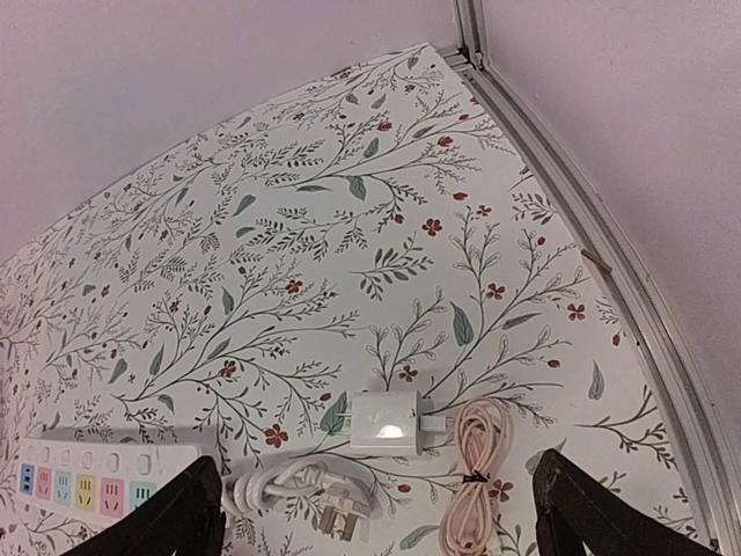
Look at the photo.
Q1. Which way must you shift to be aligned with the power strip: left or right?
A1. Left.

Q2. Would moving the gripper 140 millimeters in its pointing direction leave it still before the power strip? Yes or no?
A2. No.

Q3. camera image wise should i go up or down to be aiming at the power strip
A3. Down.

